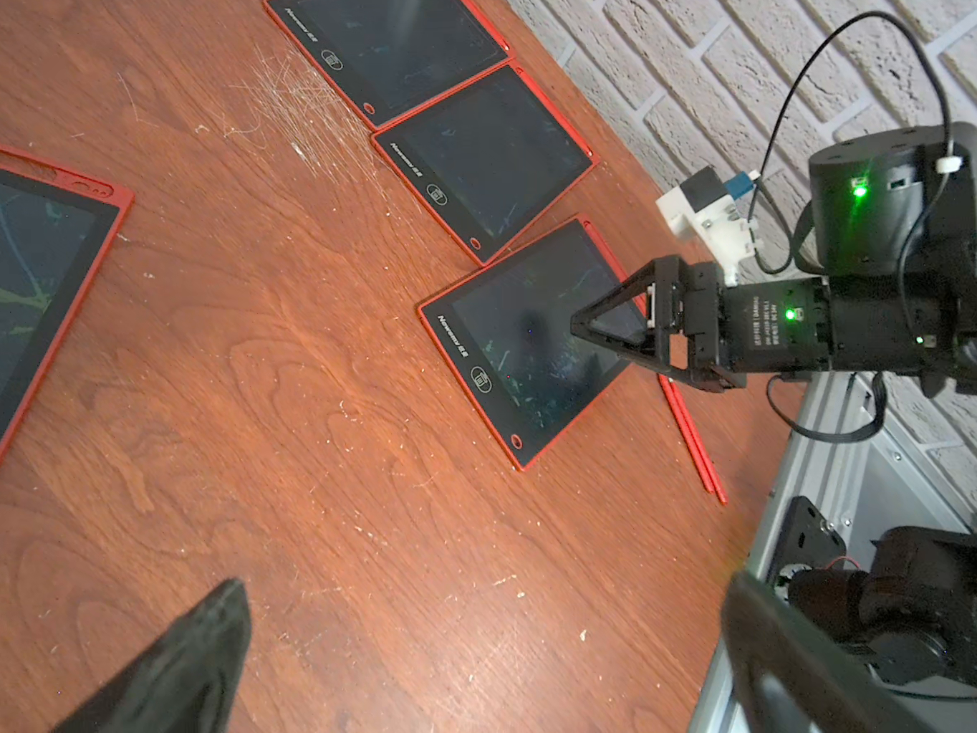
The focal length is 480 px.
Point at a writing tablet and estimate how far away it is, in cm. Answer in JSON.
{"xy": [532, 376], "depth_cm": 39.5}
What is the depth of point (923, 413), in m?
0.567
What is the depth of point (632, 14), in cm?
52.0
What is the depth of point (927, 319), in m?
0.253
